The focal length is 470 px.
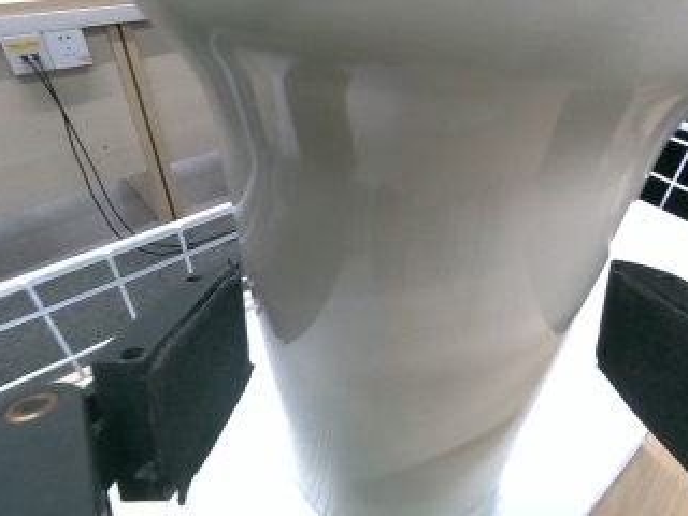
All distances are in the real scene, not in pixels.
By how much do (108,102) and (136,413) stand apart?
4.747 ft

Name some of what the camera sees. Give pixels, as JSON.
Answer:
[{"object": "tumbler", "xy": [416, 267]}]

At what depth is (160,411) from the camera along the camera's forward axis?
6.8cm

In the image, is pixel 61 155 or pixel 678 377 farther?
pixel 61 155

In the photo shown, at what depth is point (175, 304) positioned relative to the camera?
0.265 ft

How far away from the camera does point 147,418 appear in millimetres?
67

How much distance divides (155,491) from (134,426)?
0.011m

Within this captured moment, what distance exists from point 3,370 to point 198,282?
1403 mm

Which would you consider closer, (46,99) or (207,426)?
(207,426)

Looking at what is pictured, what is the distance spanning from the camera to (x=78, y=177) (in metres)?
1.362

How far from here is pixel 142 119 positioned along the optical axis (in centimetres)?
137.7

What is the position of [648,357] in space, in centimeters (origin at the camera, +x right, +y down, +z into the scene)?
(5.4, 1.8, 7.9)

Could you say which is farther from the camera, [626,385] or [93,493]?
[626,385]

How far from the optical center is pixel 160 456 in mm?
69

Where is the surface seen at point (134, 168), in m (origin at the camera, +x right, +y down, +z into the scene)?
(-0.627, -0.269, 1.447)

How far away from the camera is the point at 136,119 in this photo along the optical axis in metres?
1.368

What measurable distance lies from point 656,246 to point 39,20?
134.7cm

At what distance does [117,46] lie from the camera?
1249 mm
